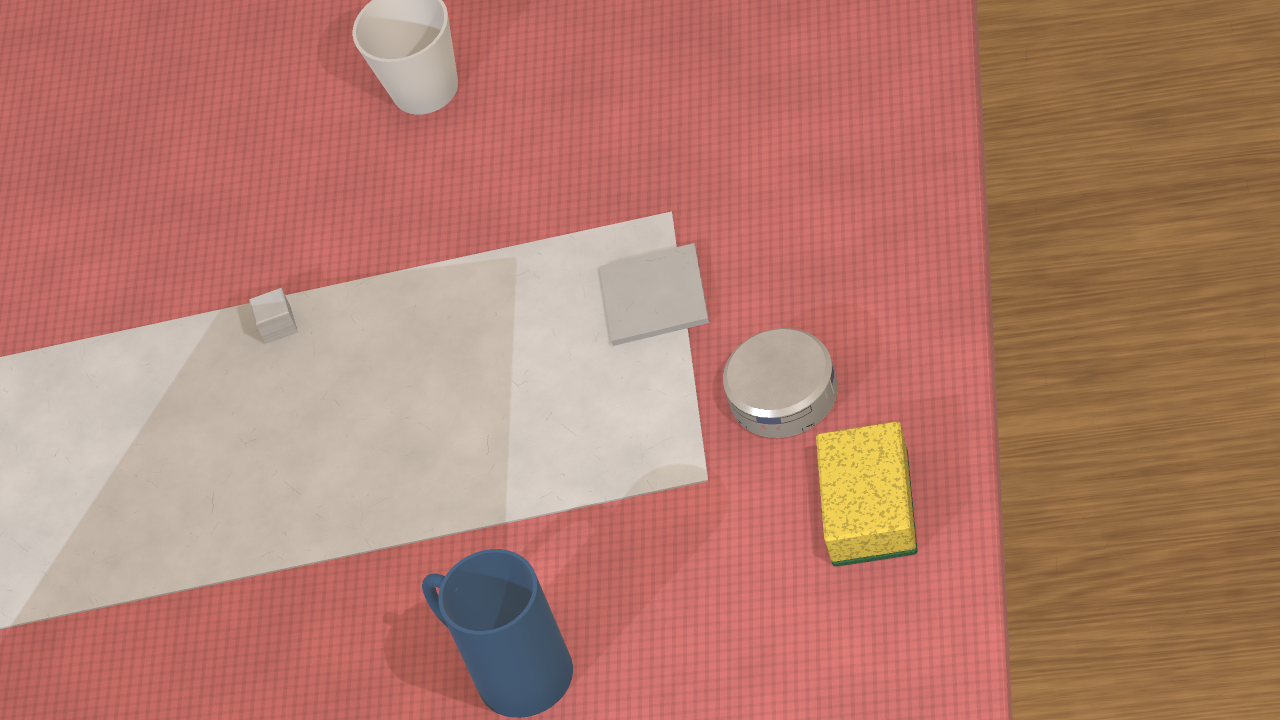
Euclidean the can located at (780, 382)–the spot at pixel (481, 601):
0.29m
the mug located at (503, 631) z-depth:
2.83m
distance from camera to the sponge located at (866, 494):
2.93m
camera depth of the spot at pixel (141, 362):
3.20m
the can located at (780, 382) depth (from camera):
3.01m
